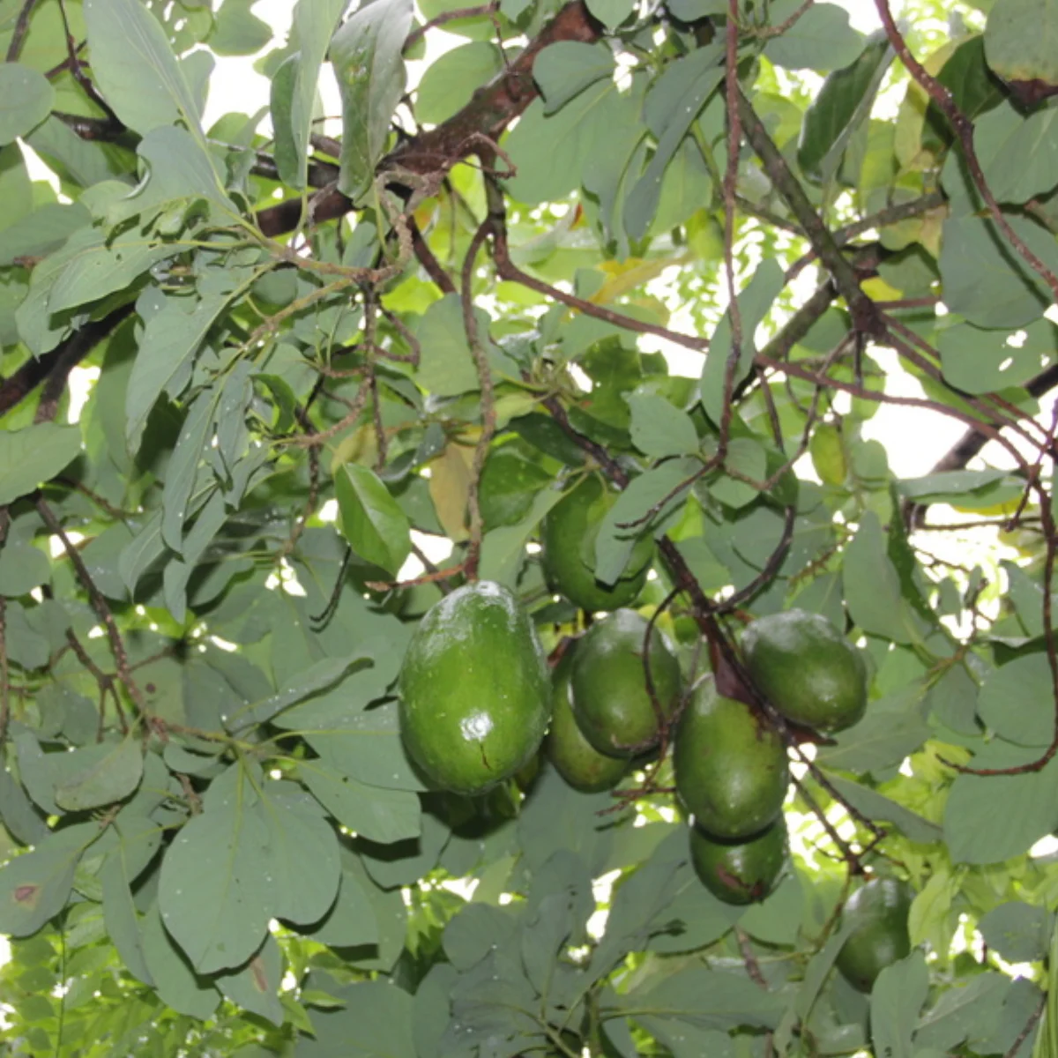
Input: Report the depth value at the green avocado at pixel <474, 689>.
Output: The green avocado at pixel <474, 689> appears at a camera distance of 116 centimetres.
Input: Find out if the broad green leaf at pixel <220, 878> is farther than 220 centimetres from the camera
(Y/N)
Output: N
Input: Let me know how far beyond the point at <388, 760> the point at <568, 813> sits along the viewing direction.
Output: Along the optical axis, the point at <568, 813> is offset behind the point at <388, 760> by 30 centimetres.
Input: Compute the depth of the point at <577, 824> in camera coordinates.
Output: The point at <577, 824> has a depth from the camera of 163 centimetres.
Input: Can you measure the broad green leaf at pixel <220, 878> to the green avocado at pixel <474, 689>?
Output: The actual distance between the broad green leaf at pixel <220, 878> and the green avocado at pixel <474, 689> is close to 24 centimetres.
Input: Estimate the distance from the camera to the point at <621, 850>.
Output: The distance from the camera to the point at <621, 850> is 168 centimetres.
